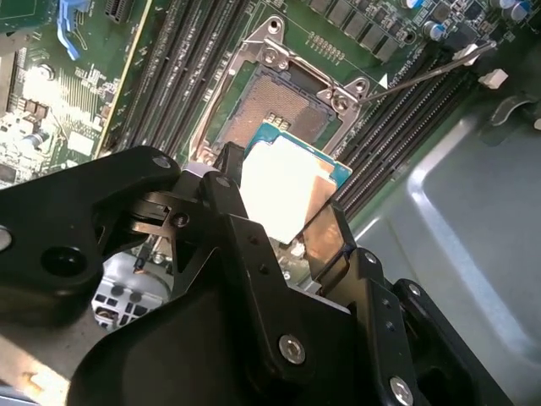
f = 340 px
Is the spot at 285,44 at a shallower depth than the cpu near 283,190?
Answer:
no
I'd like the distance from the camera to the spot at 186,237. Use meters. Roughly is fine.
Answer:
0.11 m
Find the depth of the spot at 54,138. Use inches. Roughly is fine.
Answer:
8 in
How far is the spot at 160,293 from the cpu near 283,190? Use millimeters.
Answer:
209 mm
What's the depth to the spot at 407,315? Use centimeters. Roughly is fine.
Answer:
11 cm
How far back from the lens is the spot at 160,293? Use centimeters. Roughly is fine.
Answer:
30 cm
